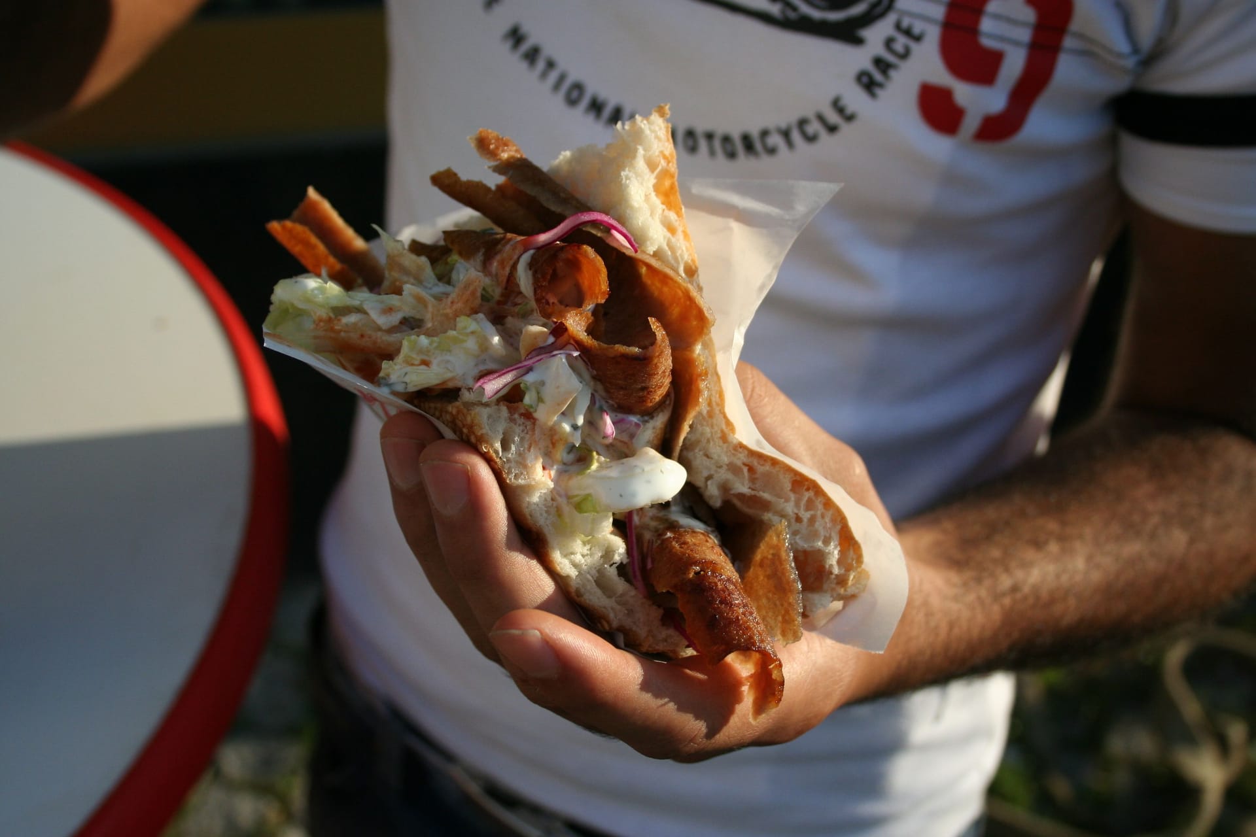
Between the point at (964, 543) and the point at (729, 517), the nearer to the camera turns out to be the point at (729, 517).
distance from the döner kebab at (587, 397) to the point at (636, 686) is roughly 7.3 cm
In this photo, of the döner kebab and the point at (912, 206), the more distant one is the point at (912, 206).
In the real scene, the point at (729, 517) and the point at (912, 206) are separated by 13.2 cm, point to point.
